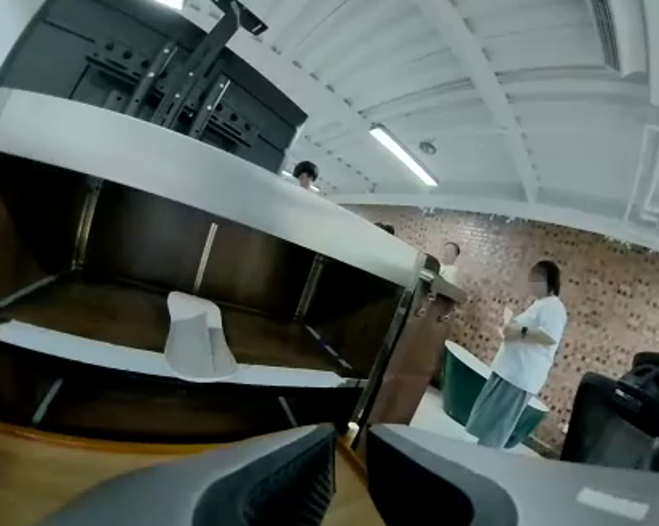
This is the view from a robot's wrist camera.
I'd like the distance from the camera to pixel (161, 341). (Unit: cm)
36.1 cm
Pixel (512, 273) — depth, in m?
2.559 m
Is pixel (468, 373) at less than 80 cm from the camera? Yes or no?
No
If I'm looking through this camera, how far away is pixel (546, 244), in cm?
234.4 cm
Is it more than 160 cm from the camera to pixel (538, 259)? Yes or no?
Yes
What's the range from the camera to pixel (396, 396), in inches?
23.4 in
